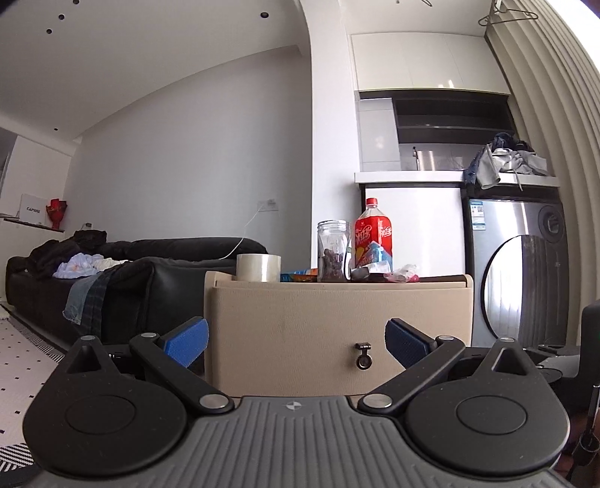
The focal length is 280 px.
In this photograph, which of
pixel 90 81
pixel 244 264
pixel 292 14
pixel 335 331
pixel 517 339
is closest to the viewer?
pixel 335 331

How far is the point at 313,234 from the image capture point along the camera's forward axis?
1.405 metres

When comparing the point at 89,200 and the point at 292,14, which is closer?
the point at 292,14

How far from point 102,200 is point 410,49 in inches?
133.21

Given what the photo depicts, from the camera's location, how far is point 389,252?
0.646 metres

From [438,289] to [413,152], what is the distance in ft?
4.830

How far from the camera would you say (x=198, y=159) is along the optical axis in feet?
7.375

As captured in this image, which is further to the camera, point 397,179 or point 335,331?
point 397,179

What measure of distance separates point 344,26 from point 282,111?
0.862 meters

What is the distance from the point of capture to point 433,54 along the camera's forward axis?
1.426 m

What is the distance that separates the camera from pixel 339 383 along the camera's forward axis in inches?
14.16

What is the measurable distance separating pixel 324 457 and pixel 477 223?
1.261 meters

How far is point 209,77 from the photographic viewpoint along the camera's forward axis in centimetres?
232.7

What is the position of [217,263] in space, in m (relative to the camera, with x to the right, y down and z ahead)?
(-0.371, 0.054, 1.290)

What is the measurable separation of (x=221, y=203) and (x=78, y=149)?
3.131m

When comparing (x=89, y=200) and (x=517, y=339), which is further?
(x=89, y=200)

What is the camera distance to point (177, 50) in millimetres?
1957

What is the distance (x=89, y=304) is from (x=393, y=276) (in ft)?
4.000

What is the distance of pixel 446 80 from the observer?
1397 millimetres

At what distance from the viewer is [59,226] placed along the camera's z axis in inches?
119.88

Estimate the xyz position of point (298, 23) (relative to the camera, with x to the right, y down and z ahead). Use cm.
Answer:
(2.2, -187.1, 174.4)

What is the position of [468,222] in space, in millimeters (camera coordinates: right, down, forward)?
(751, -126, 1052)

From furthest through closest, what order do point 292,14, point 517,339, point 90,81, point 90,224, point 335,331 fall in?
point 90,224 > point 90,81 > point 292,14 > point 517,339 > point 335,331
